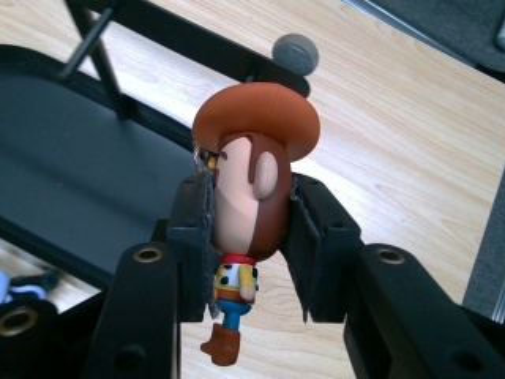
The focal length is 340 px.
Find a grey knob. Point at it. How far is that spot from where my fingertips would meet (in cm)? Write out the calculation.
Where the fingertips would meet: pixel (247, 209), depth ≈ 11.2 cm
Grey knob: pixel (295, 52), depth ≈ 35.5 cm
Ahead = object depth - fingertip depth = 35.5 - 11.2 = 24.3 cm
Right of the fingertips ≈ 7.0 cm
Down from the fingertips ≈ -14.8 cm
Distance = sqrt(ahead^2 + right^2 + down^2) = sqrt(24.3^2 + 7.0^2 + (-14.8)^2) = 29.3 cm
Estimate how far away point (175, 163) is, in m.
0.322
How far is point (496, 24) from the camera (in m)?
1.180
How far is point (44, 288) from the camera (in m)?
0.275
